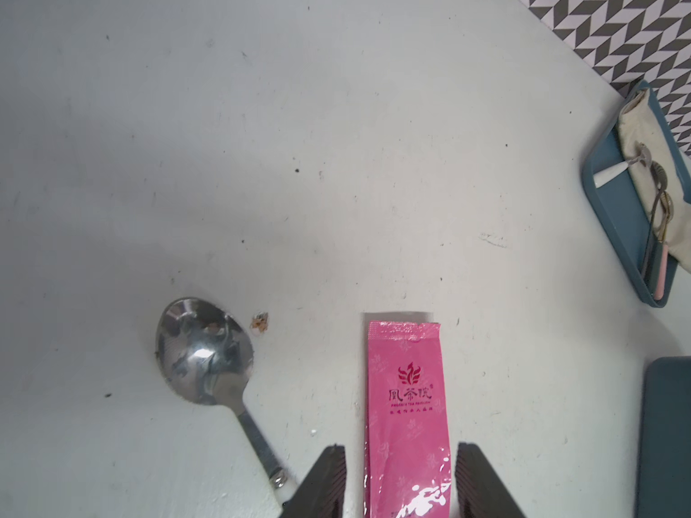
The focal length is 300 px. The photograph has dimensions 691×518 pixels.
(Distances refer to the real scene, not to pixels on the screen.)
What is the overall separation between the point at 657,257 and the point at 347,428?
1.615 ft

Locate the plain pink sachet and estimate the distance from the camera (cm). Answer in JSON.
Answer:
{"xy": [406, 404], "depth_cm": 19.5}

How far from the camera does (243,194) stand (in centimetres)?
18.8

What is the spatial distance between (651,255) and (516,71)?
31.4 cm

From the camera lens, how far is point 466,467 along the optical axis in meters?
0.074

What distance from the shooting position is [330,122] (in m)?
0.224

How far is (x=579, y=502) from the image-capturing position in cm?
26.3

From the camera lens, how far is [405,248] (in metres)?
0.230

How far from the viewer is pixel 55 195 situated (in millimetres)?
154

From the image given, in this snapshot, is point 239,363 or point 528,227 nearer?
point 239,363

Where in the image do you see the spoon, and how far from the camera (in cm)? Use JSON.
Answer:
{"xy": [204, 356], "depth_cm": 15.1}

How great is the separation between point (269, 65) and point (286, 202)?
89 mm

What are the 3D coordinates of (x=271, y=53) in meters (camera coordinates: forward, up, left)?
(0.215, 0.130, 0.049)

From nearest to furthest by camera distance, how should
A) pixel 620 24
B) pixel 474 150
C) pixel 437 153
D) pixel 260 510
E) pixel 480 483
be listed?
1. pixel 480 483
2. pixel 260 510
3. pixel 437 153
4. pixel 474 150
5. pixel 620 24

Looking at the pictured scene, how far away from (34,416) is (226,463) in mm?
82

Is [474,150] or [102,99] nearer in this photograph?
[102,99]

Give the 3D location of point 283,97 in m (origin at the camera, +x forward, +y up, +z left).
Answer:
(0.212, 0.101, 0.040)

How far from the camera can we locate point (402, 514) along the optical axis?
18.5 cm

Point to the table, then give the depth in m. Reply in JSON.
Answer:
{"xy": [349, 131], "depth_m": 0.230}

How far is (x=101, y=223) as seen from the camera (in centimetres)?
15.8
